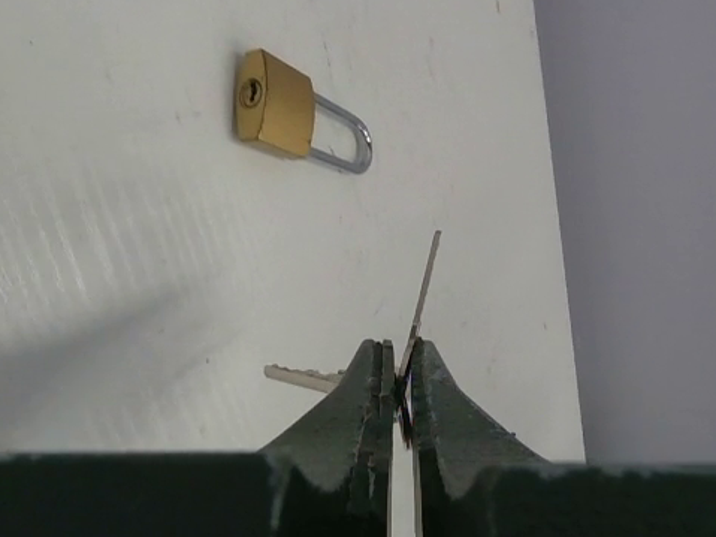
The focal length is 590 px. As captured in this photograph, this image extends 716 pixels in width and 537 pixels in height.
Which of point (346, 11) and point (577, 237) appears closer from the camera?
point (346, 11)

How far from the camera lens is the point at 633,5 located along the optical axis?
1.448ft

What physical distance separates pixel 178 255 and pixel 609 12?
0.424 metres

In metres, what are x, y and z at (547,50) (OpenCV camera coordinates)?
(0.160, -0.183, 0.482)

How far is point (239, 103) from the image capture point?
7.47 inches

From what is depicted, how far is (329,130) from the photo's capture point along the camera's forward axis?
0.233 meters

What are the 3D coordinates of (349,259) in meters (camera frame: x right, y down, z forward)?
(-0.003, -0.004, 0.244)

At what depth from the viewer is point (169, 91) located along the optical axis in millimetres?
173

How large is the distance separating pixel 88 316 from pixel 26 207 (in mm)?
30

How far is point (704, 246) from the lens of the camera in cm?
47.6

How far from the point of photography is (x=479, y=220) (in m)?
0.352

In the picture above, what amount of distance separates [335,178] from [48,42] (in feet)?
0.371

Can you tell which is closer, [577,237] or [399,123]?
[399,123]

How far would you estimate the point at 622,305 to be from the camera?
20.92 inches

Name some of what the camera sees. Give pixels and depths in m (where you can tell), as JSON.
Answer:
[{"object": "brass padlock", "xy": [277, 105], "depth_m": 0.191}, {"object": "key", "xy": [425, 289]}]

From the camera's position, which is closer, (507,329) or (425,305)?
(425,305)

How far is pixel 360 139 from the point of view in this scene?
0.249 m

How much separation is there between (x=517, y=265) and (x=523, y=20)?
0.179 m
